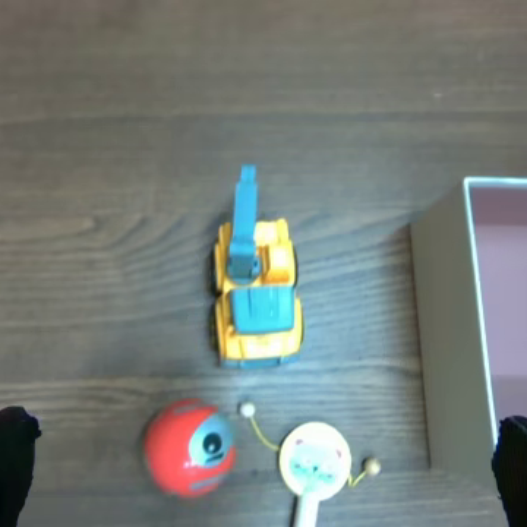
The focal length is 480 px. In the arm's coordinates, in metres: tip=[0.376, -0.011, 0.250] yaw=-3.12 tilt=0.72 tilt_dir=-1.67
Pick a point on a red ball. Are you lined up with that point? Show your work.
Red ball: at (188, 448)
Going straight down, the gripper lands at: (225, 401)
Offset right in the picture ≈ -0.023 m
Offset up in the picture ≈ -0.027 m
Picture right, in the arm's axes = (cos(yaw), sin(yaw)) = (cos(-3.12), sin(-3.12)) = (-1.000, -0.022)
Picture up, in the arm's axes = (-sin(yaw), cos(yaw)) = (0.022, -1.000)
Move = offset right × picture right + offset up × picture up = -0.023 × (-1.000, -0.022) + (-0.027) × (0.022, -1.000) = (0.022, 0.028) m
Target = tip + move = (0.376, -0.011) + (0.022, 0.028) = (0.398, 0.017) m
Distance to move = √(0.022² + 0.028²) = 0.036 m
Lined up (within 0.02 m)? 0.036 ≥ 0.02, so no
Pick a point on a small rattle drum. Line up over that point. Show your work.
Small rattle drum: at (312, 461)
Going straight down, the gripper lands at: (225, 401)
Offset right in the picture ≈ 0.061 m
Offset up in the picture ≈ -0.040 m
Picture right, in the arm's axes = (cos(yaw), sin(yaw)) = (cos(-3.12), sin(-3.12)) = (-1.000, -0.022)
Picture up, in the arm's axes = (-sin(yaw), cos(yaw)) = (0.022, -1.000)
Move = offset right × picture right + offset up × picture up = 0.061 × (-1.000, -0.022) + (-0.040) × (0.022, -1.000) = (-0.062, 0.039) m
Target = tip + move = (0.376, -0.011) + (-0.062, 0.039) = (0.314, 0.028) m
Distance to move = √((-0.062)² + 0.039²) = 0.073 m
Already lined up (within 0.02 m)? 0.073 ≥ 0.02, so no
